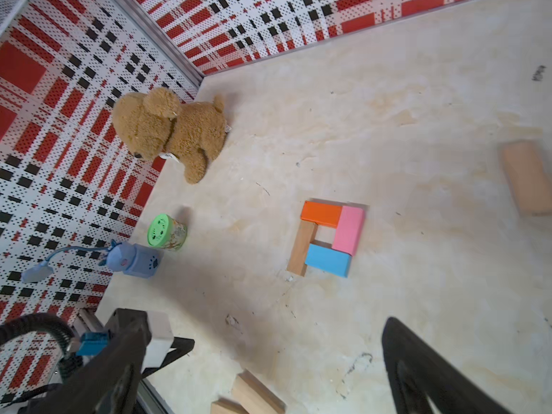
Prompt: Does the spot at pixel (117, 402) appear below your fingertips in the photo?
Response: Yes.

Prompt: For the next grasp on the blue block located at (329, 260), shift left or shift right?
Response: Right.

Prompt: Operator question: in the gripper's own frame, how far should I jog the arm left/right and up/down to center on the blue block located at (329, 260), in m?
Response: Right 0.093 m; down 0.125 m.

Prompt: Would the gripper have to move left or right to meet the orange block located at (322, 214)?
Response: Right.

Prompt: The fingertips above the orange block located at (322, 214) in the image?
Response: No.

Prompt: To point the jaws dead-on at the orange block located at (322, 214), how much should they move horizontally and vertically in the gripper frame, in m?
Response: Right 0.091 m; down 0.088 m.

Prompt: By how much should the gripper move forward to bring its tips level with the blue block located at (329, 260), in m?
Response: About 0.196 m.

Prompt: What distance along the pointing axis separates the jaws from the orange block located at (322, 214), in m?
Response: About 0.248 m.

